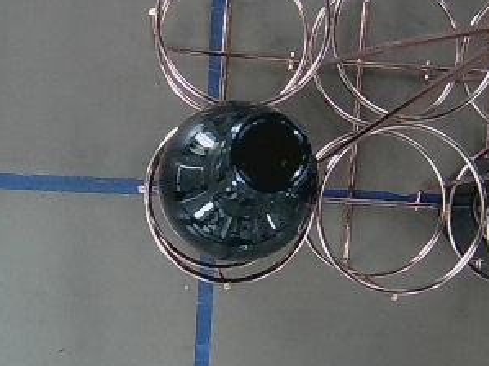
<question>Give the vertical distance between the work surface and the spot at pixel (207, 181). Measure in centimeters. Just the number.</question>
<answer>17.9</answer>
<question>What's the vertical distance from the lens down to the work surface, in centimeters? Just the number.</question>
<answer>48.9</answer>
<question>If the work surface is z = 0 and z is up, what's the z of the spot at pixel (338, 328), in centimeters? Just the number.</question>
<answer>0.0</answer>
